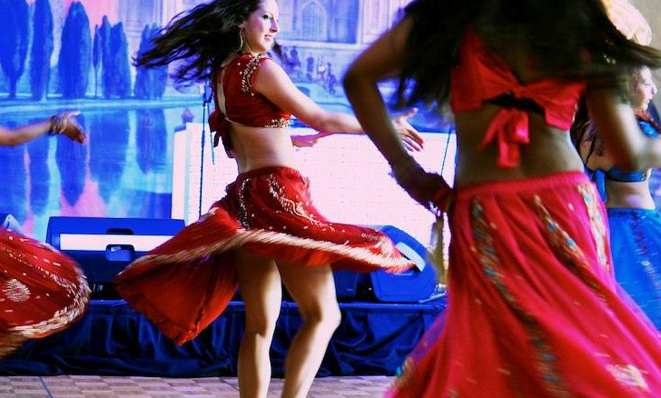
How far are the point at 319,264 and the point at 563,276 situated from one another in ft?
4.88

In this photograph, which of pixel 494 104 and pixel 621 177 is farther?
pixel 621 177

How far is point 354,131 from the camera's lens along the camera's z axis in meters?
3.47

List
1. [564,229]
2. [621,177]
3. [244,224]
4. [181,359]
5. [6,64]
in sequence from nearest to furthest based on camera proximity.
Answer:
[564,229] < [244,224] < [621,177] < [181,359] < [6,64]

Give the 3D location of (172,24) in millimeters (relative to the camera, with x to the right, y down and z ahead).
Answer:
(-552, -610, 3901)

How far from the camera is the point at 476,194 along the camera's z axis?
2.13 m

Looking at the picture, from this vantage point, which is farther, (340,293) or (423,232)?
(423,232)

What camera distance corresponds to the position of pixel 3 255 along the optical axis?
363 centimetres

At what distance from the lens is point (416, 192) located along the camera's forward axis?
221 centimetres

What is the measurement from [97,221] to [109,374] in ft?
2.90

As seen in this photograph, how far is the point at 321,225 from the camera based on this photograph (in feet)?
11.2

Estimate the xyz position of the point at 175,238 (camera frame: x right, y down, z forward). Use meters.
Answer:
(-0.49, 0.13, 3.53)

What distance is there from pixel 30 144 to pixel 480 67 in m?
5.65

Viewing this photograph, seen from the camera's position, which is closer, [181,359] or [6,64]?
[181,359]

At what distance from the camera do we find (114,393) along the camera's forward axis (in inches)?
203

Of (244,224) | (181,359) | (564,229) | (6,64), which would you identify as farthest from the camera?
(6,64)

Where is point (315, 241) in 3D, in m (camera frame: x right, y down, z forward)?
(-0.05, 0.13, 3.35)

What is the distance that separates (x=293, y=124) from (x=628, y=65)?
5552 mm

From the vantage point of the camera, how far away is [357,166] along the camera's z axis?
756 cm

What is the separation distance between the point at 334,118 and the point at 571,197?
4.68ft

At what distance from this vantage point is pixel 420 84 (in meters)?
2.17

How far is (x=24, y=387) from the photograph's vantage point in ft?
17.2

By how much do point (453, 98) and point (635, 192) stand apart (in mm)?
2112
